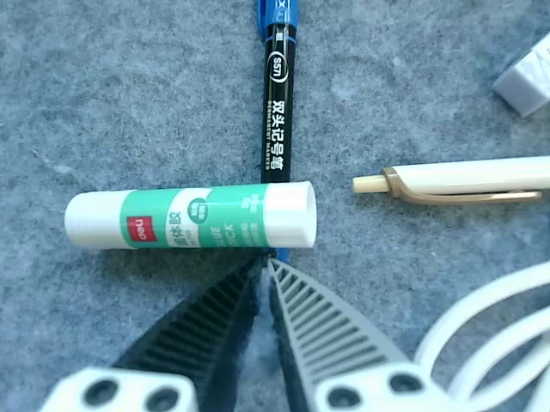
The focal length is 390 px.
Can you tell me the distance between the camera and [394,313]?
13.3 centimetres

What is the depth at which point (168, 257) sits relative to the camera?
143 millimetres

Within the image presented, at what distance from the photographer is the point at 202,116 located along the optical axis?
0.478 ft

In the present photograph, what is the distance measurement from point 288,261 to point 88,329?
78 mm

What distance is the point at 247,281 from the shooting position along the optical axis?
11.9 centimetres

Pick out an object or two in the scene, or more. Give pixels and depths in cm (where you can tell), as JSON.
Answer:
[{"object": "white eraser", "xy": [524, 81], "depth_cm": 12.8}, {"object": "cream pen", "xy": [464, 182], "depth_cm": 12.7}, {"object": "glue stick", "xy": [190, 220], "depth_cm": 11.8}, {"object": "looped white cable", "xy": [490, 343]}]

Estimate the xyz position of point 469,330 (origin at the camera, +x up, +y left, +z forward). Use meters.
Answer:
(-0.042, -0.066, 0.130)

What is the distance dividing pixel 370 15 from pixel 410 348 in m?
0.119

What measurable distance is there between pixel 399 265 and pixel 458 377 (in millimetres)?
40

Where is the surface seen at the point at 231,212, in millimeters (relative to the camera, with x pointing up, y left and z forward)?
(-2, 12, 116)

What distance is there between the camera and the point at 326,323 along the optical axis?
9.5 centimetres

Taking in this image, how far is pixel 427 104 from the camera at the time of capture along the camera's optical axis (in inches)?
5.44

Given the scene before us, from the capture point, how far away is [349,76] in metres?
0.142

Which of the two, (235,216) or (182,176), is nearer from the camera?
(235,216)

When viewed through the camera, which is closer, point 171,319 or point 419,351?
point 171,319

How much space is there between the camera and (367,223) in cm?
13.6

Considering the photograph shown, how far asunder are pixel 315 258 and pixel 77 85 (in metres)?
0.114
